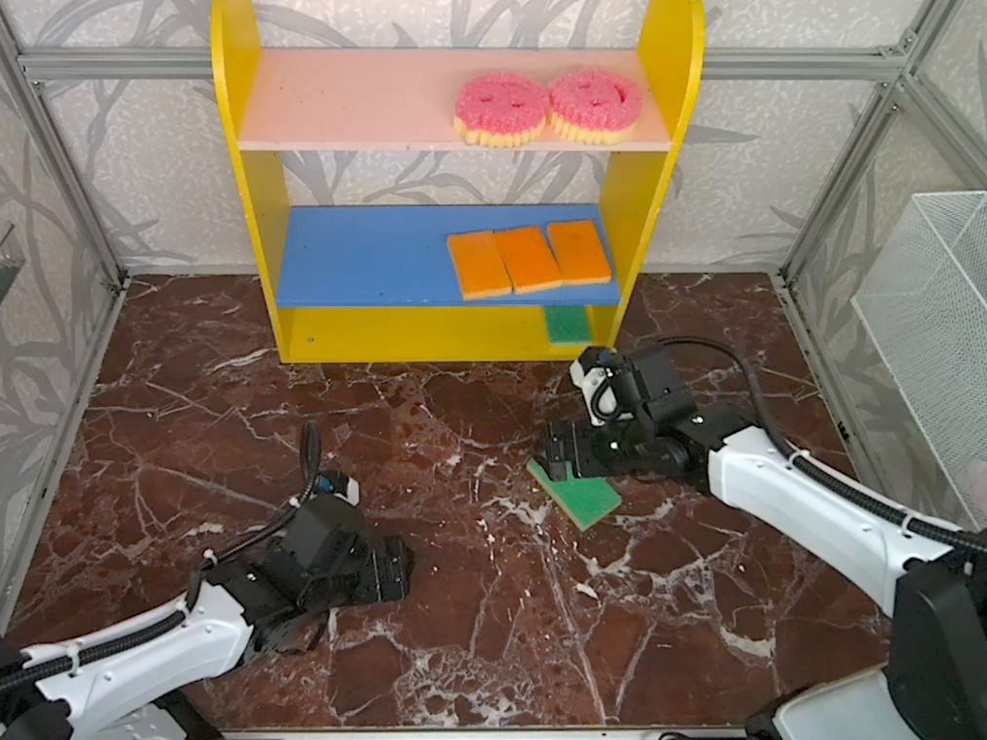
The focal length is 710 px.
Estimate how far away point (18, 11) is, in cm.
91.9
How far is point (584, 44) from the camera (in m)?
0.972
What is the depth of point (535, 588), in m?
0.890
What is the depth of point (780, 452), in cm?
58.1
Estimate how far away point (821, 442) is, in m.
1.029
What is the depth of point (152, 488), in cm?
98.0
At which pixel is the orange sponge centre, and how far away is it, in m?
(528, 260), 1.038 m
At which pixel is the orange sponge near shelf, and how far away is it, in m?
(580, 256), 1.039 m
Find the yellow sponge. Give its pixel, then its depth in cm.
(480, 267), 104.2 cm
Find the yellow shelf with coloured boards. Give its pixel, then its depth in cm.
(350, 284), 101.8 cm
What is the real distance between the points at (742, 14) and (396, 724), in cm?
97.8
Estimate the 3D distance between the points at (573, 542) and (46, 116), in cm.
93.3
